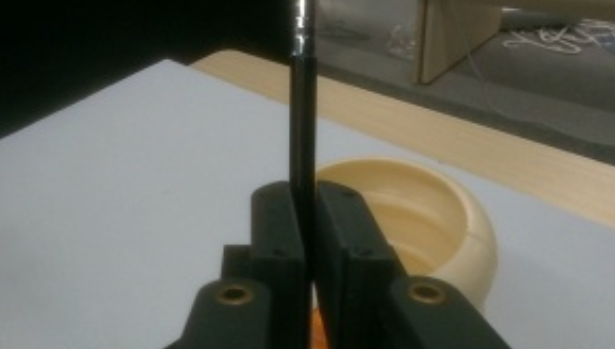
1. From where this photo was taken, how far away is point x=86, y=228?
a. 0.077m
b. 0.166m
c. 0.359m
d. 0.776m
c
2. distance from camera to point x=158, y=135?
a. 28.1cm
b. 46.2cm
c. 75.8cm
b
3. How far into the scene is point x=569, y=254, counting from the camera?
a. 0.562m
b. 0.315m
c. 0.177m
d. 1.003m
b
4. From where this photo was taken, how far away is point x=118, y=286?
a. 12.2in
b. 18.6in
a
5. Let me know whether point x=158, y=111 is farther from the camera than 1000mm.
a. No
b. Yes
a
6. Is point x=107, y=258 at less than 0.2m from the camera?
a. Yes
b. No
b
